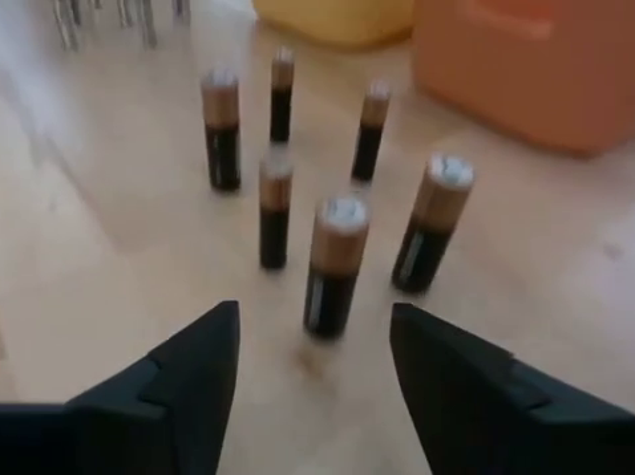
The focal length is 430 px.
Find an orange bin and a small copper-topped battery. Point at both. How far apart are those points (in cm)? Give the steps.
Orange bin: at (569, 70), depth ≈ 18.3 cm
Small copper-topped battery: at (219, 84), depth ≈ 15.6 cm
Difference in the image plane ≈ 14.7 cm
Depth difference = 18.3 − 15.6 = 2.7 cm
Distance = √(difference in the image plane² + depth difference²) = √(14.7² + 2.7²) = 14.9 cm
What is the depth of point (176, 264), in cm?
15.6
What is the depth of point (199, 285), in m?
0.149
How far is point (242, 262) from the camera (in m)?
0.158
